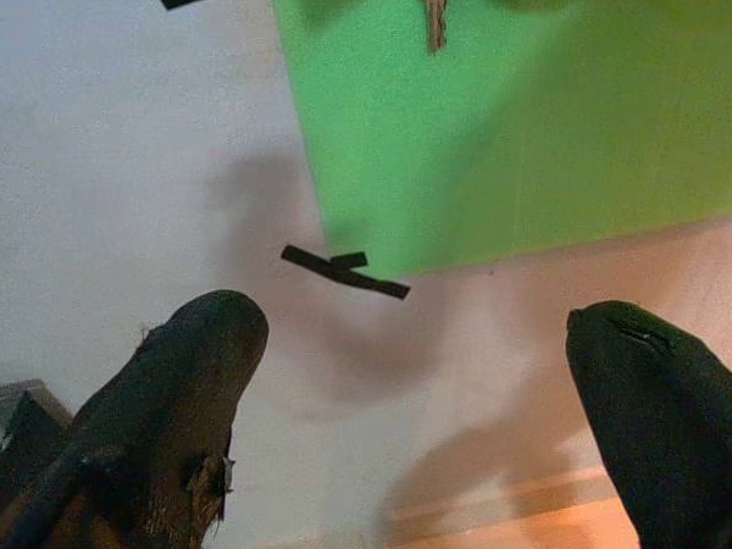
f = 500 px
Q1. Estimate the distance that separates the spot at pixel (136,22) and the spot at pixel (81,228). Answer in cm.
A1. 16.2

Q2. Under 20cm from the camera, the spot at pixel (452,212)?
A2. no

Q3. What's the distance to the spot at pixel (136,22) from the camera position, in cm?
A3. 28.9

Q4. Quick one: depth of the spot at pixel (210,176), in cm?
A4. 35.9

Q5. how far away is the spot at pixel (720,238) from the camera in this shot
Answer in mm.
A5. 468

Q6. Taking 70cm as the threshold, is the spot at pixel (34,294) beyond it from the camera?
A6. no

